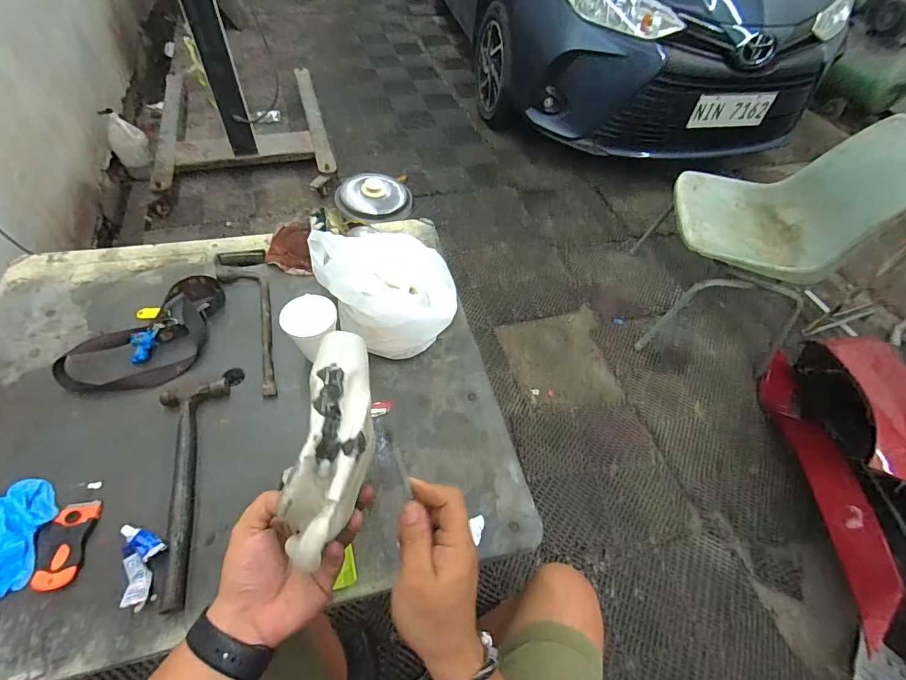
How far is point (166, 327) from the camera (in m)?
0.668
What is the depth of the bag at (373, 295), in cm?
68.5
